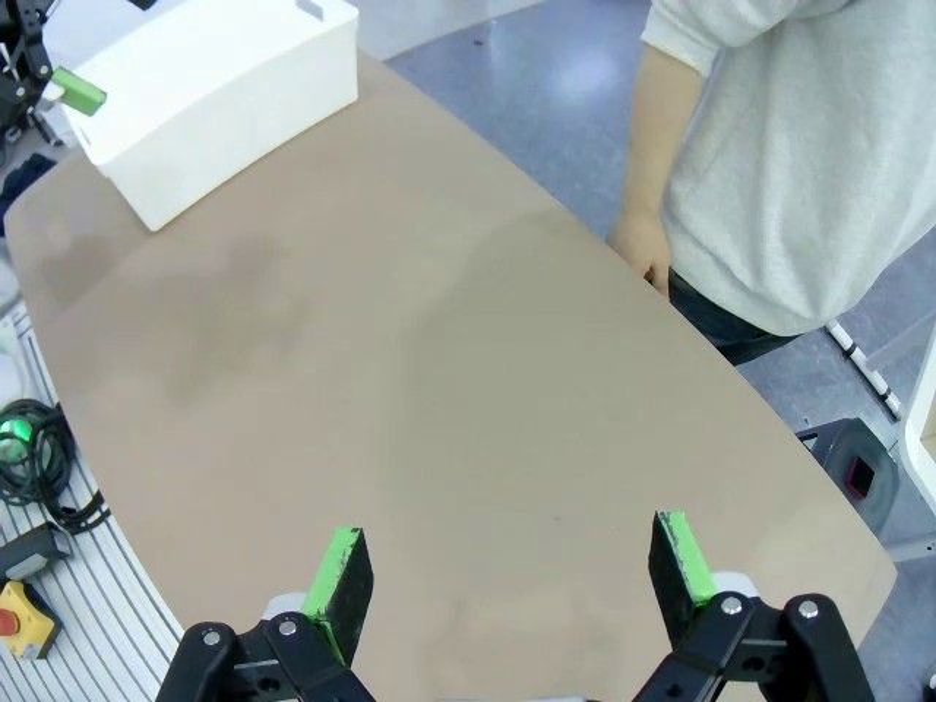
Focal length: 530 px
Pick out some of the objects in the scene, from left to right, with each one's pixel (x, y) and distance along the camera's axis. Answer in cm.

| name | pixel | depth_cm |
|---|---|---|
| coiled black cable | [37, 442] | 53.6 |
| white plastic container | [198, 94] | 45.8 |

